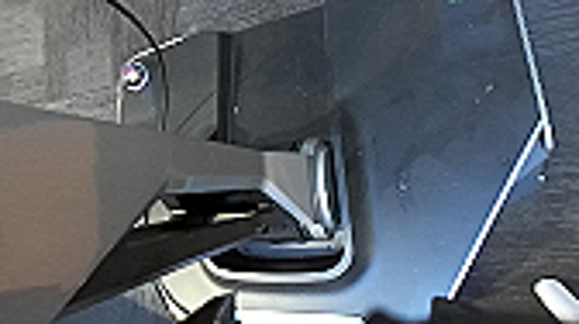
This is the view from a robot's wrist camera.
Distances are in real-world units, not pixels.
what is distance between point column 332, row 187 and point column 146, row 94
Tell me briefly.
Answer:
Best guess: 16 inches.
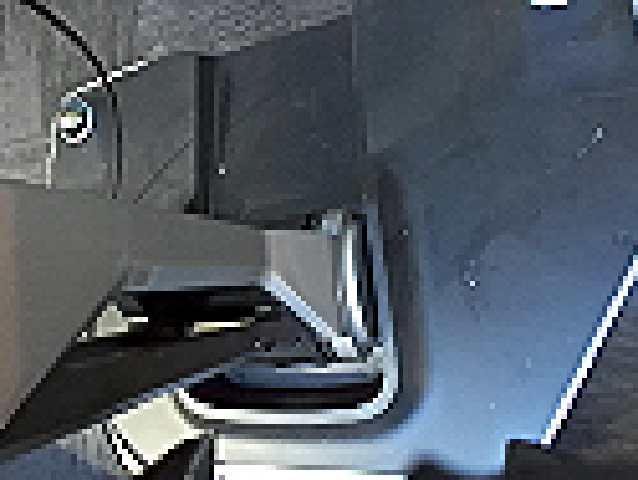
what is distance between point column 349, row 140 and point column 313, row 411
Tell me briefly.
Answer:
Best guess: 11 inches.
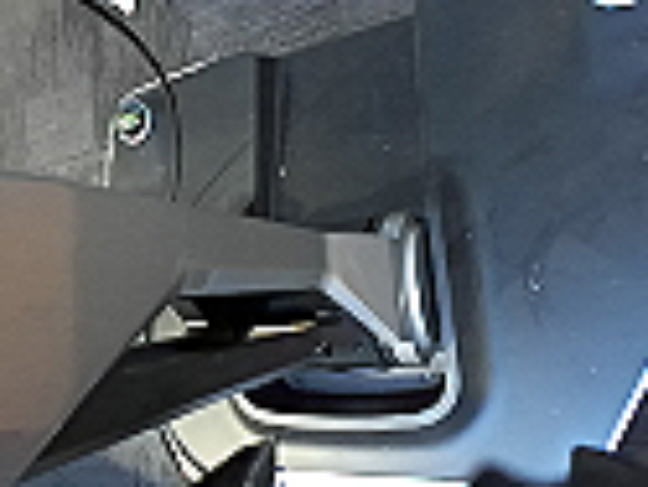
what is distance between point column 282, row 396 and point column 412, row 396
Tell me briefly.
Answer:
Best guess: 5 inches.
